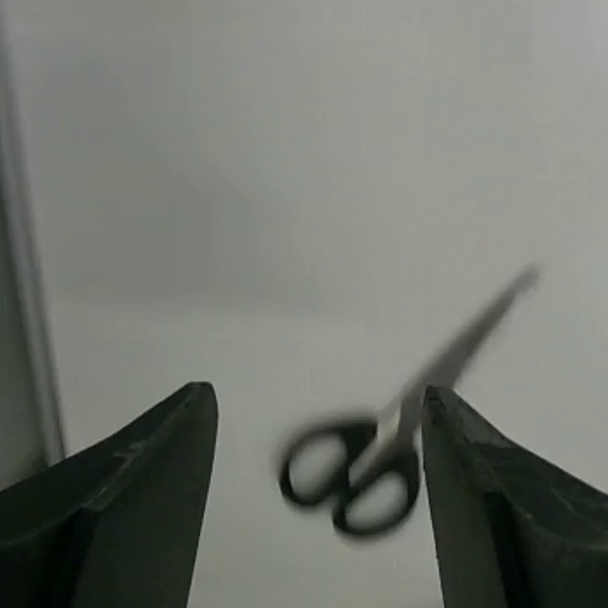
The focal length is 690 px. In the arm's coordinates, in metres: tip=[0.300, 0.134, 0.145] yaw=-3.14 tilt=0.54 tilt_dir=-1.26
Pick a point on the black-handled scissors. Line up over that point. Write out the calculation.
Black-handled scissors: pixel (375, 443)
Going straight down, the gripper lands at: (384, 221)
Gap right in the picture ≈ -0.002 m
Gap up in the picture ≈ -0.106 m
Picture right, in the arm's axes = (cos(yaw), sin(yaw)) = (cos(-3.14), sin(-3.14)) = (-1.000, -0.002)
Picture up, in the arm's axes = (-sin(yaw), cos(yaw)) = (0.002, -1.000)
Move = gap right * picture right + gap up * picture up = -0.002 * (-1.000, -0.002) + (-0.106) * (0.002, -1.000) = (0.002, 0.106) m
Goal = tip + move = (0.300, 0.134) + (0.002, 0.106) = (0.302, 0.240) m
Length of the move = sqrt(0.002^2 + 0.106^2) = 0.106 m
Lined up to begin with (within 0.02 m)? 0.106 >= 0.02, so no
